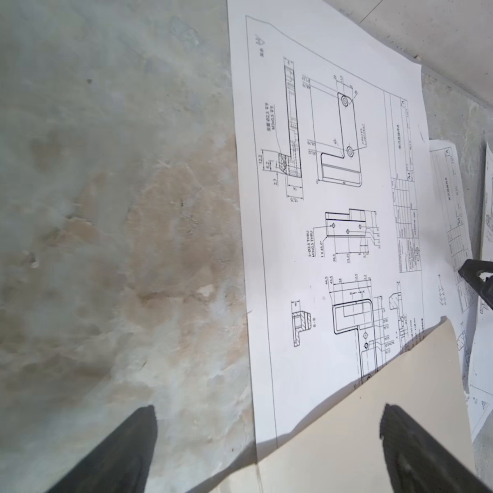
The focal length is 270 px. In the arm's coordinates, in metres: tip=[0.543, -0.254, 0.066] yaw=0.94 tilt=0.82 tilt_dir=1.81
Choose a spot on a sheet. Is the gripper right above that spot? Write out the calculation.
Sheet: pixel (332, 214)
Where the gripper would land: (210, 383)
Gap right in the picture ≈ 0.087 m
Gap up in the picture ≈ 0.092 m
Picture right, in the arm's axes = (cos(yaw), sin(yaw)) = (cos(0.94), sin(0.94)) = (0.590, 0.808)
Picture up, in the arm's axes = (-sin(yaw), cos(yaw)) = (-0.808, 0.590)
Move = gap right × picture right + gap up × picture up = 0.087 × (0.590, 0.808) + 0.092 × (-0.808, 0.590) = (-0.023, 0.125) m
Target = tip + move = (0.543, -0.254) + (-0.023, 0.125) = (0.520, -0.129) m
Distance to move = √((-0.023)² + 0.125²) = 0.127 m
Lined up (within 0.02 m)? 0.127 ≥ 0.02, so no
